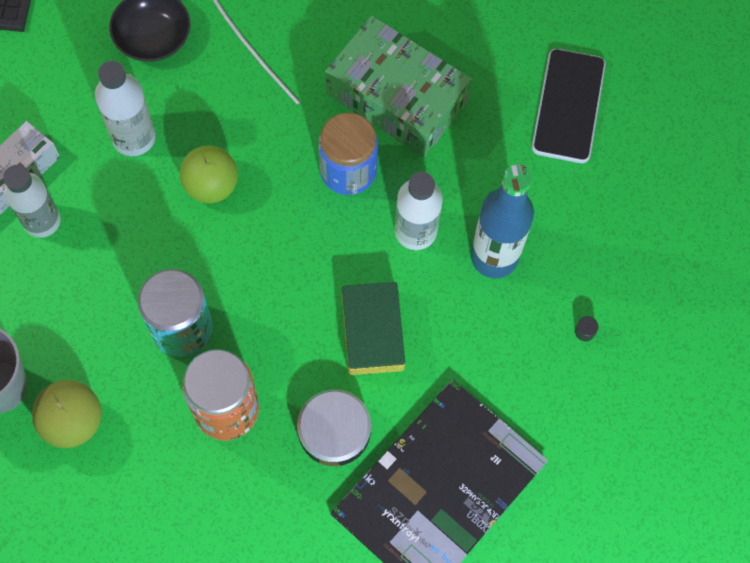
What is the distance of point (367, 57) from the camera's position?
160.3cm

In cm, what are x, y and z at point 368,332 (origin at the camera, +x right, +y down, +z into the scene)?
(-0.7, 6.0, 151.0)

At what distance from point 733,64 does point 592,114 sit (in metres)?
0.208

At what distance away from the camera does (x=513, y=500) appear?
1464 mm

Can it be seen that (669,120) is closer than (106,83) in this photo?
No

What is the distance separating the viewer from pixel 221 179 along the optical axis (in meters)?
1.549

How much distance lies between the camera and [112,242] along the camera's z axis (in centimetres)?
157.8

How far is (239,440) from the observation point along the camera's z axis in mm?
1496

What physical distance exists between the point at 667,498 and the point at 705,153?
1.474 feet

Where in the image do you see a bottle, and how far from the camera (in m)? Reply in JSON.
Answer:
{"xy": [503, 224], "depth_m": 1.429}

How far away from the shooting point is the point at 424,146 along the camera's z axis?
1.598 metres

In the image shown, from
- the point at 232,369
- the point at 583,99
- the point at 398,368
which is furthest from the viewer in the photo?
the point at 583,99

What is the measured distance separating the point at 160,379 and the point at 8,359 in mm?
179

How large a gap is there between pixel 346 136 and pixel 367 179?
0.075 metres

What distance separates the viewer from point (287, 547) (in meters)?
1.455

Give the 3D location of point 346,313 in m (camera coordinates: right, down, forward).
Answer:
(-0.034, 0.038, 1.518)

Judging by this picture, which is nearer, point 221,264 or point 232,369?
point 232,369

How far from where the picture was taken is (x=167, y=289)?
1.442 meters
